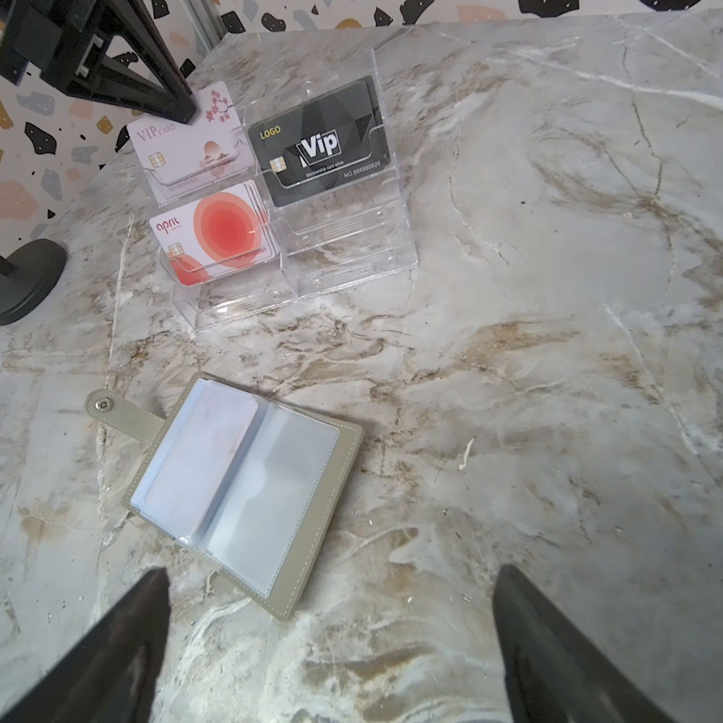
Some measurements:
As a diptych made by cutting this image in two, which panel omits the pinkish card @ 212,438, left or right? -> Right.
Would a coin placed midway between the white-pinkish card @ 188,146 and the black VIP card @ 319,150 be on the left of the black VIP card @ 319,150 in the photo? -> Yes.
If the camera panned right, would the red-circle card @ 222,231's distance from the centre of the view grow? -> Yes.
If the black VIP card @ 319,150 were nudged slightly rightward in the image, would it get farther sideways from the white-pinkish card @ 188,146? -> Yes.
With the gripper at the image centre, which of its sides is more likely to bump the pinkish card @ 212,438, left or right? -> Left.
